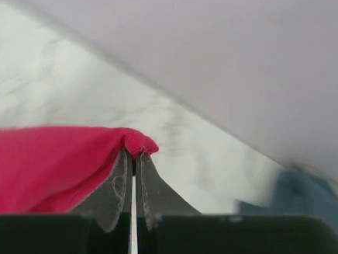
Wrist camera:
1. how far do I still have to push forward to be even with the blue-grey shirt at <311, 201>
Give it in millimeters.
About 125 millimeters along the axis.
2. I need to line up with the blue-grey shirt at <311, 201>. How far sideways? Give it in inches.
It's 10.9 inches right.
